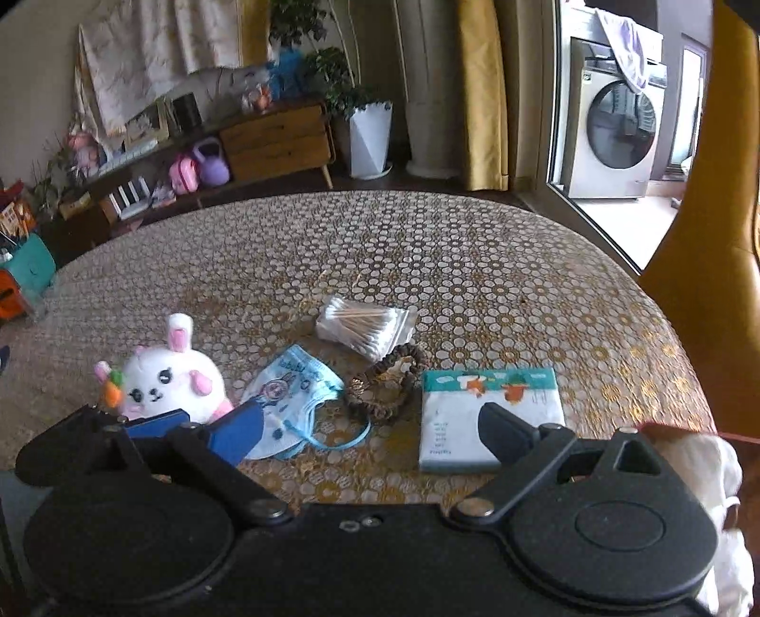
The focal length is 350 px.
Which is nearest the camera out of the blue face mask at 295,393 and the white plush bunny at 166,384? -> white plush bunny
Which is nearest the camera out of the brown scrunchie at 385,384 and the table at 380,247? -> brown scrunchie
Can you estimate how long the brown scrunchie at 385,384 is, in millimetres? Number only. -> 71
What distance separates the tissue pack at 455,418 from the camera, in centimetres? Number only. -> 25.4
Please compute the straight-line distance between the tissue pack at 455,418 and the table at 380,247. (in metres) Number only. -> 0.270
